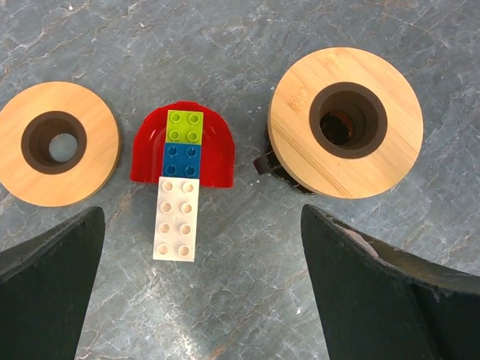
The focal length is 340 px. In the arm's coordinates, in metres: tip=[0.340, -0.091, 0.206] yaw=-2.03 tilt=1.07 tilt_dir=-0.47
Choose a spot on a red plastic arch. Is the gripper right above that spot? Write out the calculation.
Red plastic arch: pixel (217, 160)
Spot straight below the gripper: (201, 226)
Gap right in the image ≈ 0.016 m
Gap up in the image ≈ 0.062 m
Image right, in the arm's axes = (cos(yaw), sin(yaw)) = (cos(-2.03), sin(-2.03)) = (-0.443, -0.896)
Image up, in the arm's axes = (-sin(yaw), cos(yaw)) = (0.896, -0.443)
Move = gap right × image right + gap up × image up = 0.016 × (-0.443, -0.896) + 0.062 × (0.896, -0.443) = (0.048, -0.042) m
Target = tip + move = (0.340, -0.091) + (0.048, -0.042) = (0.388, -0.133) m
Length of the move = √(0.048² + (-0.042)²) = 0.064 m
Lined up (within 0.02 m)? 0.064 ≥ 0.02, so no
